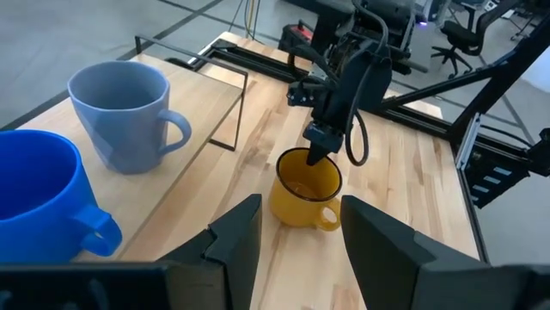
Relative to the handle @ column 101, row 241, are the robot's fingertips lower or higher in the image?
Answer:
higher
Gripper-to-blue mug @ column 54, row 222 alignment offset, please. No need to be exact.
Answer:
16 cm left; 5 cm down
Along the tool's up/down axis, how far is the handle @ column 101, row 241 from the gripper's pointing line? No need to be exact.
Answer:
7 cm down
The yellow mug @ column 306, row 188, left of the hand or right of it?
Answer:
right
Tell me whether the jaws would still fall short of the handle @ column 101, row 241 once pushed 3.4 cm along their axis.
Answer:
yep
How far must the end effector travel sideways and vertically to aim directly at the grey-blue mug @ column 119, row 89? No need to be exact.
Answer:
18 cm left; 2 cm up
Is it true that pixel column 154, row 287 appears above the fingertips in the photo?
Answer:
nope
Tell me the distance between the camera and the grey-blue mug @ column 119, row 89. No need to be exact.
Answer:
29 cm
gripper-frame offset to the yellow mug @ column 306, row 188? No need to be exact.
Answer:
5 cm right; 19 cm down; 40 cm forward
